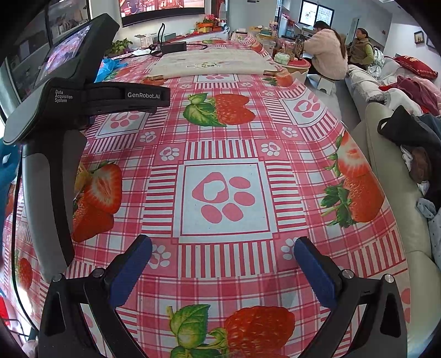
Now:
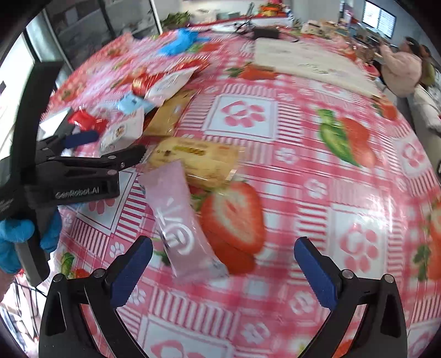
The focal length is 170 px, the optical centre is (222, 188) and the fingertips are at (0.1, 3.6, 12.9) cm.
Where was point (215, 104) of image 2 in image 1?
[109, 116]
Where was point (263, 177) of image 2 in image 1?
[126, 156]
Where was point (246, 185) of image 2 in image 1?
[114, 165]
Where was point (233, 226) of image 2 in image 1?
[100, 195]
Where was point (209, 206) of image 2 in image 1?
[89, 185]
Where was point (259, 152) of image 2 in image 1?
[127, 140]
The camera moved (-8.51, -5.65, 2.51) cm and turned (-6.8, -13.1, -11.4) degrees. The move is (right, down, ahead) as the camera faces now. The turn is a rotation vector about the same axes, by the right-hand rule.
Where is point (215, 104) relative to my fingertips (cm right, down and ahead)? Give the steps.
Match in image 1: (109, 116)
Lens distortion: too large to triangulate
Estimated depth ≈ 18.0 cm
Right of the camera ≈ -0.7 cm
Down from the camera ≈ -9.7 cm
From the fingertips = (right, down, depth) - fingertips = (-0.7, -9.7, 18.0) - (0.1, 3.6, 12.9) = (-0.8, -13.3, 5.1) cm
Is that point where the fingertips would close? no
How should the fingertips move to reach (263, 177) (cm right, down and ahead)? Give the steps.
Match in image 1: (126, 156)
Lens distortion: too large to triangulate
Estimated depth ≈ 13.7 cm
Right of the camera = (x - centre x) * depth / focal length = (263 - 222) * 13.7 / 170 = 3.3 cm
Down from the camera = (y - centre y) * depth / focal length = (177 - 188) * 13.7 / 170 = -0.9 cm
From the fingertips = (right, down, depth) - fingertips = (3.3, -0.9, 13.7) - (0.1, 3.6, 12.9) = (3.2, -4.5, 0.8) cm
Is that point where the fingertips would close? no
